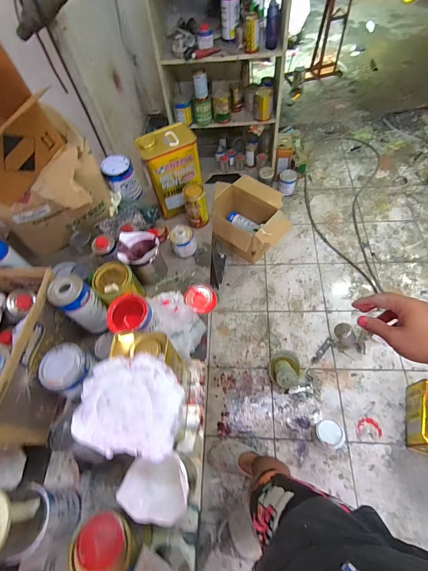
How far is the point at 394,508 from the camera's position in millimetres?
1139

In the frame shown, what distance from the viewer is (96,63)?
1279 mm

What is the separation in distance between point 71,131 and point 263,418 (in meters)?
1.369

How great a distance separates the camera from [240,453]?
1222mm

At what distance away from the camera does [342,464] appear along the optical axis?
1.222 meters

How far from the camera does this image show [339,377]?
1.404m

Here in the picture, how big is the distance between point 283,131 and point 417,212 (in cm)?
110.7

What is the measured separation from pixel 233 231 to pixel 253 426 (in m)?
0.986

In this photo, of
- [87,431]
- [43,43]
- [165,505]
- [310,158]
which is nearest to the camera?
[87,431]

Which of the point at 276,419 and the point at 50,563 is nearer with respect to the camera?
the point at 50,563

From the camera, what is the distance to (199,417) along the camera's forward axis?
0.695 meters

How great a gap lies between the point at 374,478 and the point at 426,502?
0.610ft

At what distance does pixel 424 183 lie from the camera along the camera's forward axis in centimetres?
201.2

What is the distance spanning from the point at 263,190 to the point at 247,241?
1.118ft

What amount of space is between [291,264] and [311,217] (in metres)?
0.407

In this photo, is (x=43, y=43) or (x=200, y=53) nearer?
(x=43, y=43)

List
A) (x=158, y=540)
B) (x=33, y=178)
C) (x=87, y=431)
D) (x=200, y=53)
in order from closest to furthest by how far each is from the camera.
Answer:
(x=87, y=431) → (x=158, y=540) → (x=33, y=178) → (x=200, y=53)

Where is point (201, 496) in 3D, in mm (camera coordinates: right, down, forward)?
(-53, 877, 1219)

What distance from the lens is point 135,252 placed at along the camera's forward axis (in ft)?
2.819

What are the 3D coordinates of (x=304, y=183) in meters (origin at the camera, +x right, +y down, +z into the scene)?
(0.647, -0.726, 2.095)

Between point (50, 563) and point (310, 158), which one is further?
point (310, 158)

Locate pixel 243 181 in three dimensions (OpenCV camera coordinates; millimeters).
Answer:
(172, -613, 1720)

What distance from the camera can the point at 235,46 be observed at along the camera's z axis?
60.03 inches
